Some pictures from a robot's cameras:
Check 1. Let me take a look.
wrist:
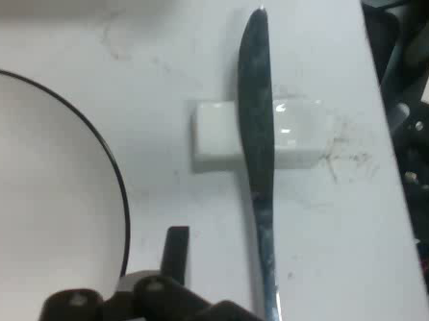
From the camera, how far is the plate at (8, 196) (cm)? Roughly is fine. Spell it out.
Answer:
Thirty-one centimetres.
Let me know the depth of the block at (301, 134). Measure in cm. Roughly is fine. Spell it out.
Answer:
Thirty-one centimetres.
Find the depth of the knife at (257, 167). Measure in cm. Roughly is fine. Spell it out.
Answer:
Thirty-one centimetres.
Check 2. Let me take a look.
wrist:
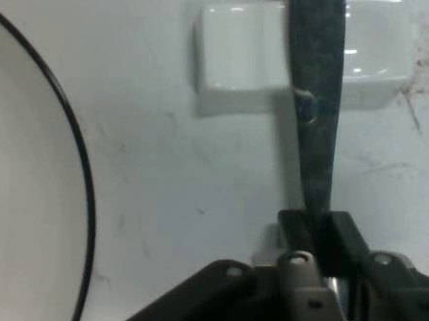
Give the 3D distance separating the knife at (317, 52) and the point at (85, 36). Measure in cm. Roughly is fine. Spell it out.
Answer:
Eight centimetres.
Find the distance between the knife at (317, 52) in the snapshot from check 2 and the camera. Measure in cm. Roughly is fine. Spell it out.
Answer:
Nineteen centimetres.
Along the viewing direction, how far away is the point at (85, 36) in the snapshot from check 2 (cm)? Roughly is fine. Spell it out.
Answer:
Twenty-one centimetres.
